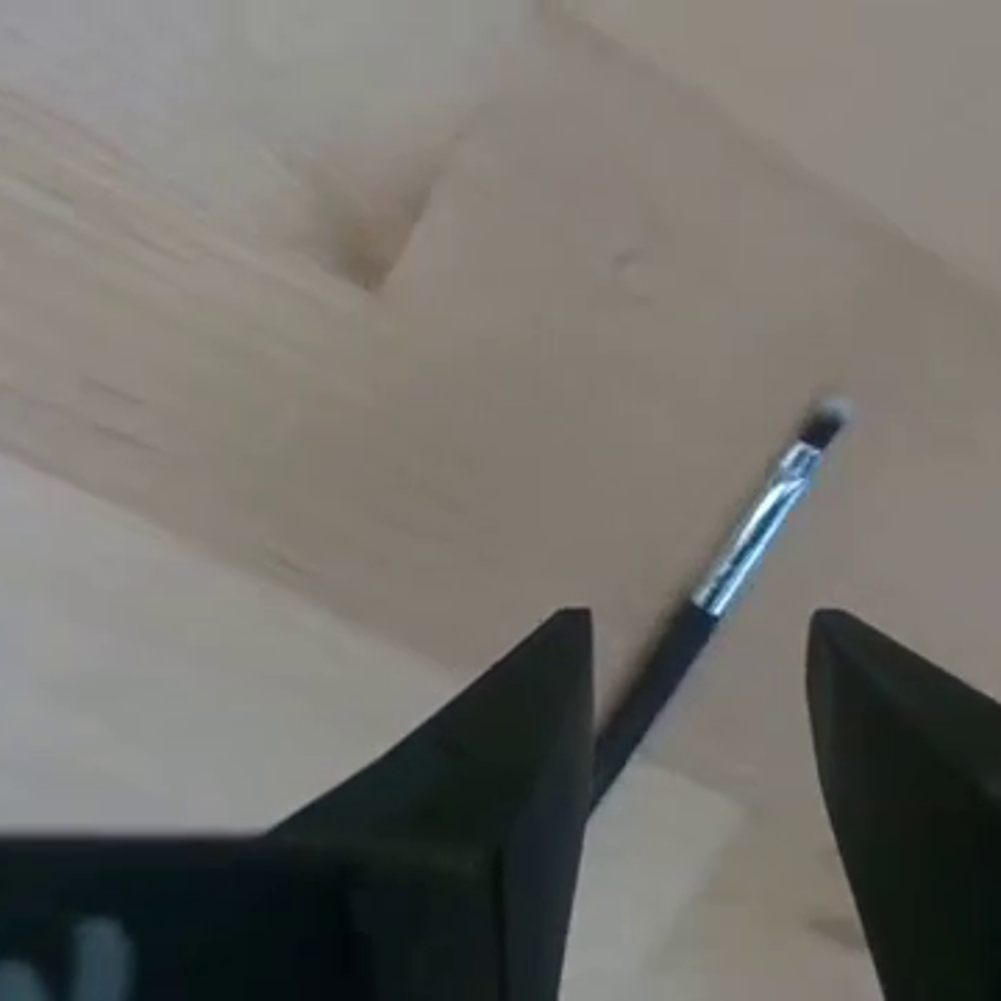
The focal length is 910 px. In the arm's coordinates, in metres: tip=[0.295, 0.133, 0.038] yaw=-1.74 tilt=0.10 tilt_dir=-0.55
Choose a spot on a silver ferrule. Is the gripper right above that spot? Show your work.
Silver ferrule: at (732, 568)
Where the gripper would land: (680, 545)
Gap right in the picture ≈ 0.009 m
Gap up in the picture ≈ -0.005 m
Picture right, in the arm's axes = (cos(yaw), sin(yaw)) = (cos(-1.74), sin(-1.74)) = (-0.168, -0.986)
Picture up, in the arm's axes = (-sin(yaw), cos(yaw)) = (0.986, -0.168)
Move = gap right × picture right + gap up × picture up = 0.009 × (-0.168, -0.986) + (-0.005) × (0.986, -0.168) = (-0.006, -0.008) m
Target = tip + move = (0.295, 0.133) + (-0.006, -0.008) = (0.289, 0.125) m
Distance to move = √((-0.006)² + (-0.008)²) = 0.010 m
Lined up (within 0.02 m)? 0.010 < 0.02, so yes
